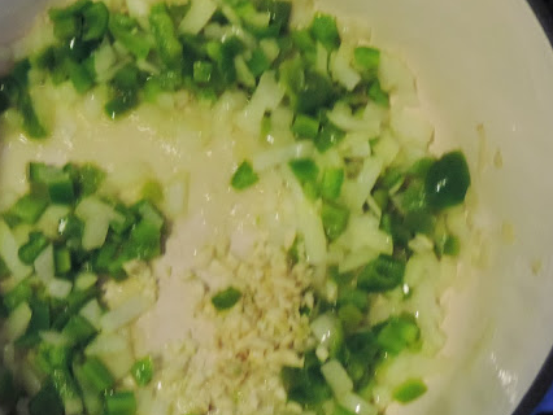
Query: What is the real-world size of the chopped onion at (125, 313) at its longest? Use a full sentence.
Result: The longest measurement of the chopped onion at (125, 313) is around 1.8 centimetres.
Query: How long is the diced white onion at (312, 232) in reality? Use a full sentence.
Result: The longest measurement of the diced white onion at (312, 232) is around 2.3 centimetres.
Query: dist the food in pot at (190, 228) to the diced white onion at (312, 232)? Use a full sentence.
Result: Going straight from the food in pot at (190, 228) to the diced white onion at (312, 232) covers 4.2 centimetres.
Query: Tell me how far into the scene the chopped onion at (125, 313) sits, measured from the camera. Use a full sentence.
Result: Relative to the camera, the chopped onion at (125, 313) sits at a depth of 38.8 centimetres.
